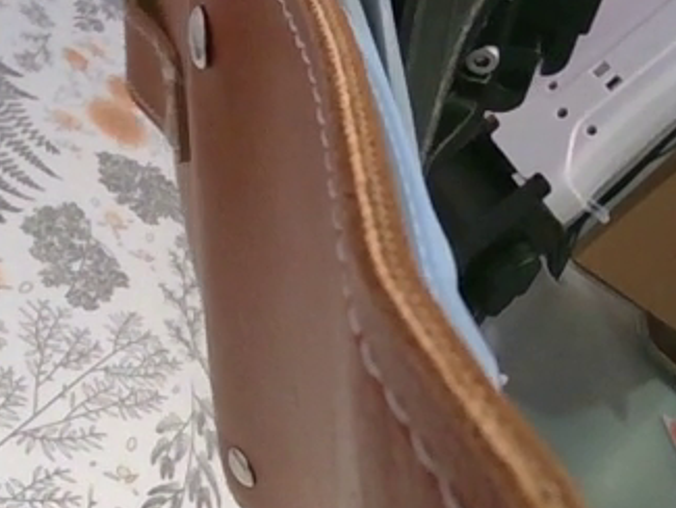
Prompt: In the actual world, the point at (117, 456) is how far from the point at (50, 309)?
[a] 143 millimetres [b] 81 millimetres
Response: [b] 81 millimetres

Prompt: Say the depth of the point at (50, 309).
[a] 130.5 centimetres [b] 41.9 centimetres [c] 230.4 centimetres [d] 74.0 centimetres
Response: [b] 41.9 centimetres

